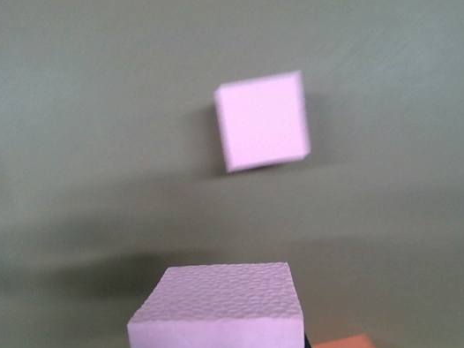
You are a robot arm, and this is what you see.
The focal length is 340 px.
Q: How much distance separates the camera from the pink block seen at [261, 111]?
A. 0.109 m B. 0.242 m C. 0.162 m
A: B
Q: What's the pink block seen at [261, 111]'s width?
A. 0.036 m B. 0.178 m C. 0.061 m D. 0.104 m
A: C
